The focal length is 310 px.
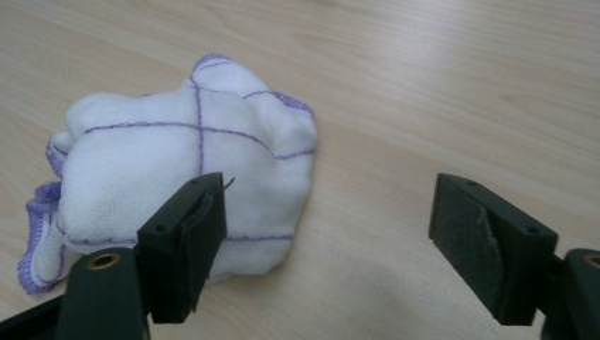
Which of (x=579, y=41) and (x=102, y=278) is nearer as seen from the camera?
(x=102, y=278)

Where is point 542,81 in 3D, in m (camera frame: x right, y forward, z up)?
(0.148, 0.186, 0.054)

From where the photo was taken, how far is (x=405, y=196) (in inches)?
5.90

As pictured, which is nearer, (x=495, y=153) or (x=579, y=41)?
(x=495, y=153)

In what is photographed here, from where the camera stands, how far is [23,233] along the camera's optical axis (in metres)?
0.16

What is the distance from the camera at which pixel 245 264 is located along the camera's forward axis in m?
0.13

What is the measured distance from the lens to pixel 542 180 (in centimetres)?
15.0

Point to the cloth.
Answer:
(177, 182)

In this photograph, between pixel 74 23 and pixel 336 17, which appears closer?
pixel 336 17

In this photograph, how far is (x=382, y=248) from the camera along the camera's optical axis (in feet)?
0.45

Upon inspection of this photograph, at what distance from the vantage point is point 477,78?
7.53 inches

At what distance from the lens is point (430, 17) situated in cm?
22.8

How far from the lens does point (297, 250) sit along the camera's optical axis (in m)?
0.14

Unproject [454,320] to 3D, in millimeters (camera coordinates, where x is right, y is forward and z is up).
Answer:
(61, 120, -59)

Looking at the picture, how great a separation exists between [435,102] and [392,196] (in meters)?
0.07

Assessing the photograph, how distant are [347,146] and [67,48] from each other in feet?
0.76

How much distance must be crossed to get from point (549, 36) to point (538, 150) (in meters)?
0.10

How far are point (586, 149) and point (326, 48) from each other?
0.16 metres
